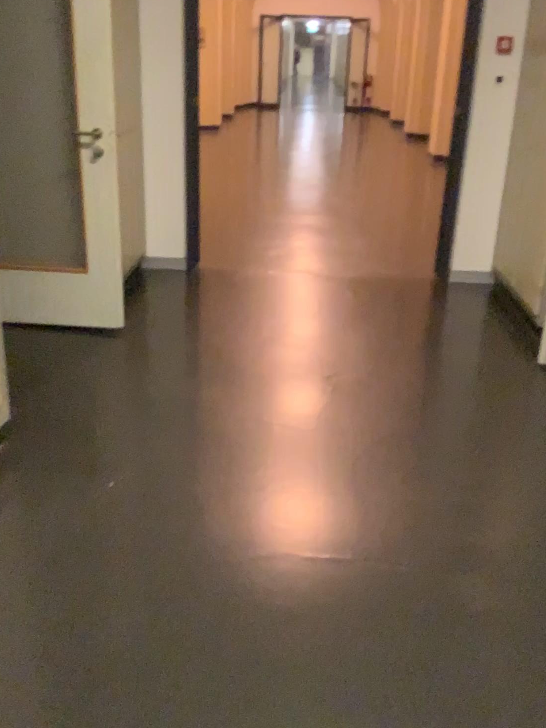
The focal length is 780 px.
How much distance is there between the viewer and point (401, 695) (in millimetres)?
1853

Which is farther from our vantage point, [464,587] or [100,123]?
[100,123]

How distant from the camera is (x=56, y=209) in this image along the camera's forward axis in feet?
13.1

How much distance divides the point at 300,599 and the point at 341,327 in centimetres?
227

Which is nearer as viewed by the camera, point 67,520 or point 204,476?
point 67,520

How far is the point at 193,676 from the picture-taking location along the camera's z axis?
1.88m

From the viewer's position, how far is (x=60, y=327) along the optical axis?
13.3ft

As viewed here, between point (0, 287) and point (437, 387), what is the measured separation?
2.29 metres

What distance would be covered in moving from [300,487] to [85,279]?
73.3 inches

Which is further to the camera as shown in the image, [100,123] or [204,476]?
[100,123]

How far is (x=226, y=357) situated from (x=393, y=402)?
0.88 meters

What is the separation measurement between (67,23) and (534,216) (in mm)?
2584

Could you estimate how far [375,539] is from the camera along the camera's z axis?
2.45 m

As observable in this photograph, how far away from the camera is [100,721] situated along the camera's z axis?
5.73 feet

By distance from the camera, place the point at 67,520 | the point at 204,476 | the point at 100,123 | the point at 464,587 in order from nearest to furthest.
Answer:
the point at 464,587, the point at 67,520, the point at 204,476, the point at 100,123

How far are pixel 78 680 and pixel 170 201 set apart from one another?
11.6 feet

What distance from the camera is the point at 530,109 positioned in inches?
172

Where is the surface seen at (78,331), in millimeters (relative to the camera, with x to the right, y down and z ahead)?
(-1014, -169, 4050)

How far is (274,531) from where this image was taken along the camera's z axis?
2.47 meters

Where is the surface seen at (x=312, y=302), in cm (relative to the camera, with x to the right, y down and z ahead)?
(23, -37, 462)

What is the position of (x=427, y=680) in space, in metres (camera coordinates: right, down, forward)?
(0.37, 0.77, 1.90)

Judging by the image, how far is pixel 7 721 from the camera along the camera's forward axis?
1.74 m

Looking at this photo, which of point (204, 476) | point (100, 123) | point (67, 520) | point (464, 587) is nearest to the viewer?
point (464, 587)
